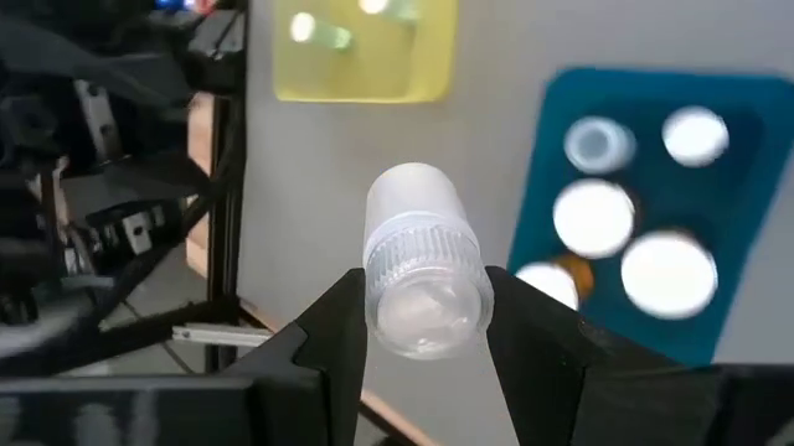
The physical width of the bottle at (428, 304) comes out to 0.028 m.
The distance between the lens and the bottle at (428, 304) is 0.093 m.
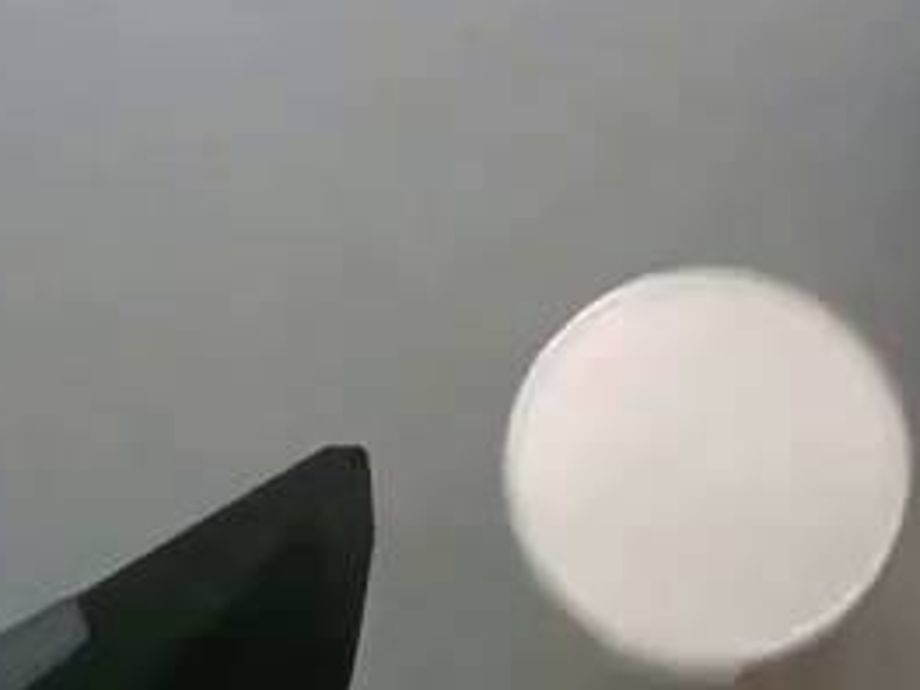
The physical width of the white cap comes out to 0.047 m.
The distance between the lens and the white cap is 0.135 m.
